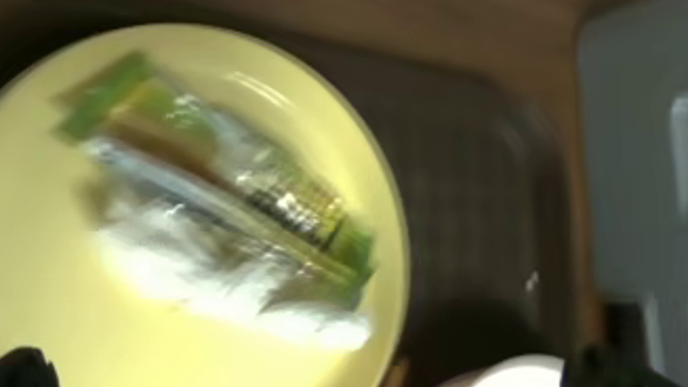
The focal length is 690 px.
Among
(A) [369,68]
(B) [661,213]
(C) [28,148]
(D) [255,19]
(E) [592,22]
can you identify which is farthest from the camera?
(E) [592,22]

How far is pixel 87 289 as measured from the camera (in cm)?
25.8

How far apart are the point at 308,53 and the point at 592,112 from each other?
184 mm

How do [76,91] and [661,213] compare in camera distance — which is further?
[661,213]

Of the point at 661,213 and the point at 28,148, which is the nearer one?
the point at 28,148

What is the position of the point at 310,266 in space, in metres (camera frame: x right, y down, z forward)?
(-0.014, 0.028, 0.271)

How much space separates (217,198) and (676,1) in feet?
0.896

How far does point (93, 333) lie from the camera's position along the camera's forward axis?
10.09 inches

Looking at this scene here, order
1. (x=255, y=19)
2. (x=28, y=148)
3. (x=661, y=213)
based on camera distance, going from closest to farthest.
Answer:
(x=28, y=148) → (x=255, y=19) → (x=661, y=213)

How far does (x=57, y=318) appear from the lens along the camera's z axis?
0.822 ft

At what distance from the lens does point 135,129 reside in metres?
0.262

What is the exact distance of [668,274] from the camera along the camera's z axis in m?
0.355

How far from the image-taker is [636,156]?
0.378 meters

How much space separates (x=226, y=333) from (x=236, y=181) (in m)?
0.062

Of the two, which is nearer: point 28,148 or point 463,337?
point 28,148

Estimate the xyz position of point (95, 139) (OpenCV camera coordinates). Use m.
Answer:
(-0.092, -0.020, 0.247)

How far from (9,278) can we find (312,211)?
0.119 metres

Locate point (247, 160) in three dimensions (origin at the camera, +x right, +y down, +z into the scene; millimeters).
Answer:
(-41, -14, 285)

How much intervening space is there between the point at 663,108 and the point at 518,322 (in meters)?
0.137

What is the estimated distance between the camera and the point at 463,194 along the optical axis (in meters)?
0.356

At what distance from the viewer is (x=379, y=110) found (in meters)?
0.339

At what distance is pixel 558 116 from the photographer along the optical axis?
1.313ft

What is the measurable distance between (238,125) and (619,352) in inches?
9.50
